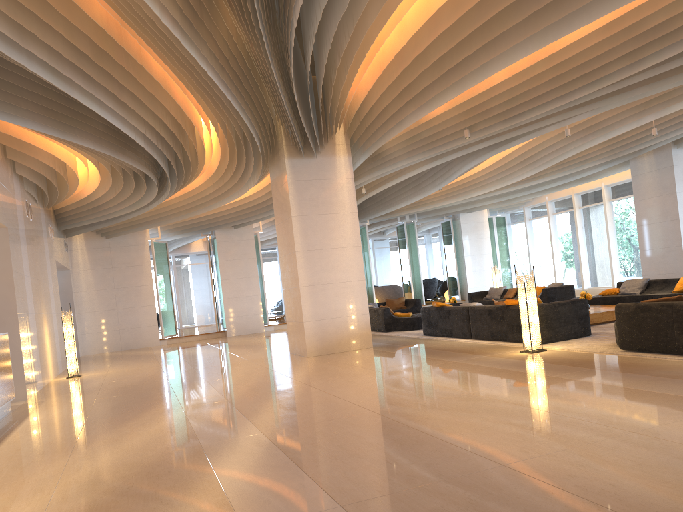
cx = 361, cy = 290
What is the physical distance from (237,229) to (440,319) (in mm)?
10477

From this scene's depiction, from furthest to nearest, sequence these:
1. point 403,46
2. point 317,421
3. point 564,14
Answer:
point 403,46
point 564,14
point 317,421

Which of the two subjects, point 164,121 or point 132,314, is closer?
point 164,121

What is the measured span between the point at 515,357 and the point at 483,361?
410 millimetres

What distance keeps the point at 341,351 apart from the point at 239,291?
9691 mm

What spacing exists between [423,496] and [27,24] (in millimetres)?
5099

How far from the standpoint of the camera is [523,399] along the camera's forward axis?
5120 millimetres

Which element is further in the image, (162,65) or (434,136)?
(434,136)

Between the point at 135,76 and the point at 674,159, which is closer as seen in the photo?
the point at 135,76

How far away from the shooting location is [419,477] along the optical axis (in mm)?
3384

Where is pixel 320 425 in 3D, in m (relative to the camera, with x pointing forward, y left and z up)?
(4.97, 0.35, -1.14)

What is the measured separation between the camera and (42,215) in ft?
42.0

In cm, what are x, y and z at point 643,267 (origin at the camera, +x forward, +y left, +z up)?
(1481, -706, 58)

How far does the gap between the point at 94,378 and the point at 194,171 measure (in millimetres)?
4603

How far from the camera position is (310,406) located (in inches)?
231

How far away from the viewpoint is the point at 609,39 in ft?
24.3

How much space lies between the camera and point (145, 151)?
32.9 ft

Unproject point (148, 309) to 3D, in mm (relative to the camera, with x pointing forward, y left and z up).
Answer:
(18774, 6779, -599)

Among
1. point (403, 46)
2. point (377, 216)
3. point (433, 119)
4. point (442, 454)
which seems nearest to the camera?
point (442, 454)

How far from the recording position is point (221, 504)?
3.30 meters

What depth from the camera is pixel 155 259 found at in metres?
18.9

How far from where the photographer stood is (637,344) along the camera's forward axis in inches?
267

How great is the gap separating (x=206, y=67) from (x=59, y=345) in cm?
947
